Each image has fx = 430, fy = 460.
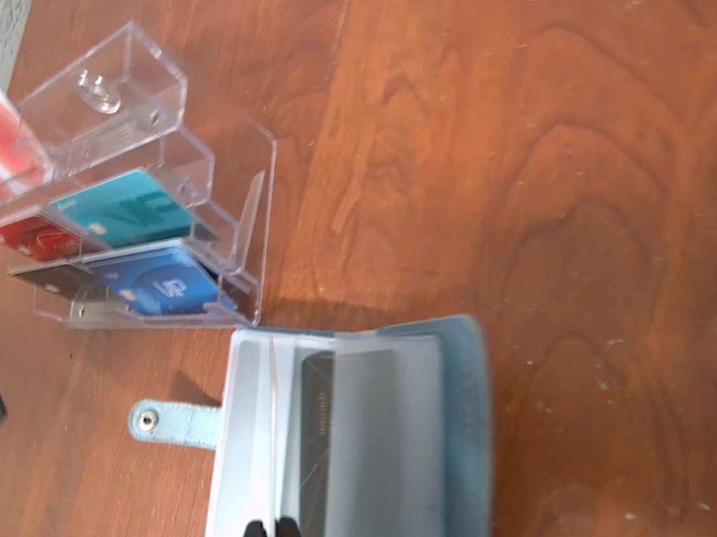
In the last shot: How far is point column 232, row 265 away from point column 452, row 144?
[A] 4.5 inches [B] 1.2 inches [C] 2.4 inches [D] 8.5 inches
A
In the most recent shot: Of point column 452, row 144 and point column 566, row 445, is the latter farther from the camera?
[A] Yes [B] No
B
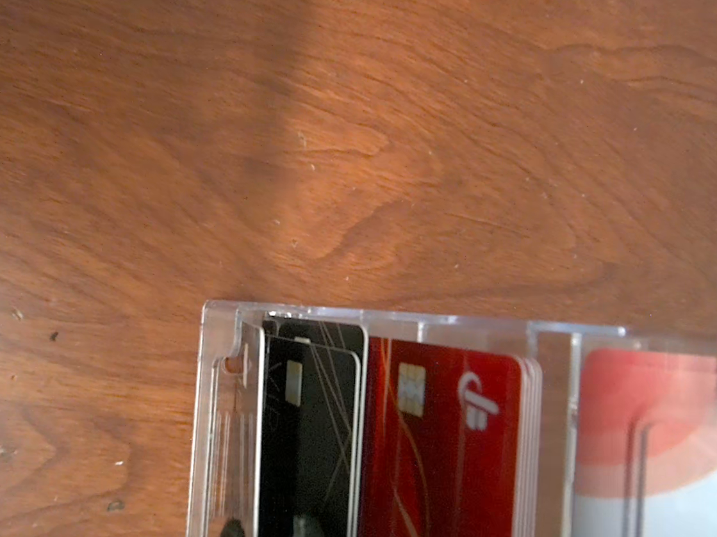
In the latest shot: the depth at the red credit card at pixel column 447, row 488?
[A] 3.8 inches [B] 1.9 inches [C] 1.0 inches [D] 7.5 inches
A
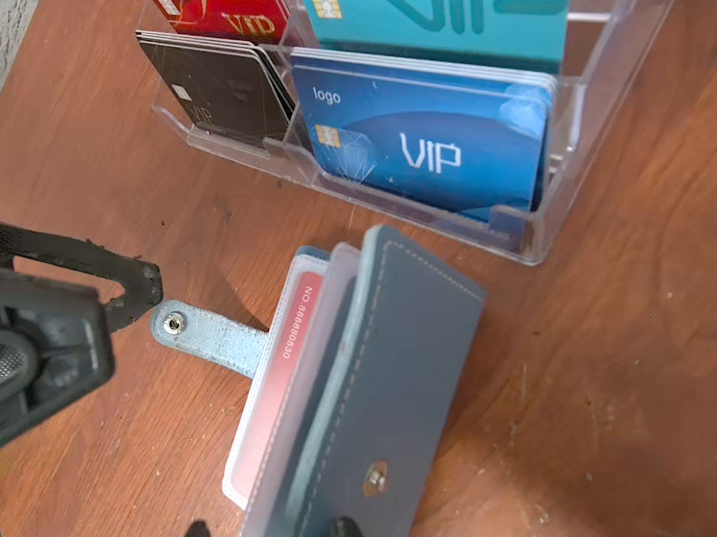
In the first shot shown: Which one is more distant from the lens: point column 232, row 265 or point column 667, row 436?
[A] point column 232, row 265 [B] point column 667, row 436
A
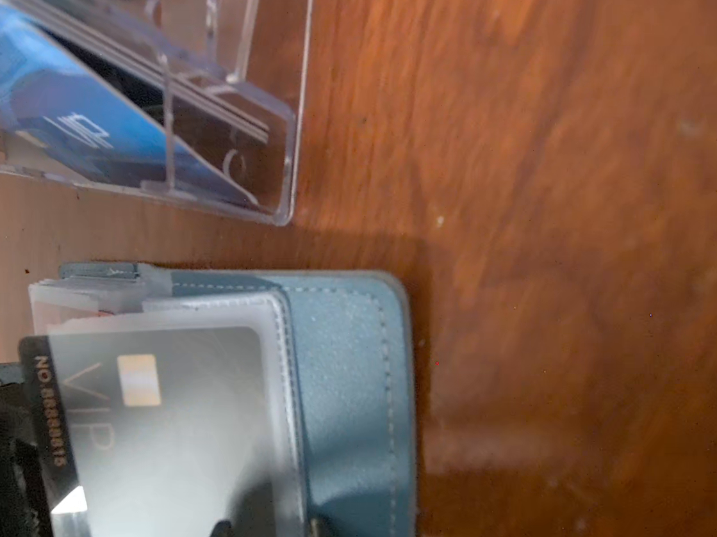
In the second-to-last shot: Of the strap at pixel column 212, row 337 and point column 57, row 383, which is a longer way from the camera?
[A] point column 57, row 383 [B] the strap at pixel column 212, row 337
B
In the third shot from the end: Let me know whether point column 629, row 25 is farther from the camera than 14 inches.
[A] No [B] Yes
A
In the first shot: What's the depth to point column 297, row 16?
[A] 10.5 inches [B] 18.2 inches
A
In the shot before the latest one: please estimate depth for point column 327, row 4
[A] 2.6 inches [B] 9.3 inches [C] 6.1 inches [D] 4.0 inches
C
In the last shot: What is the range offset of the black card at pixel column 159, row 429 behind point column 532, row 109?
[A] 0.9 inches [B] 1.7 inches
A
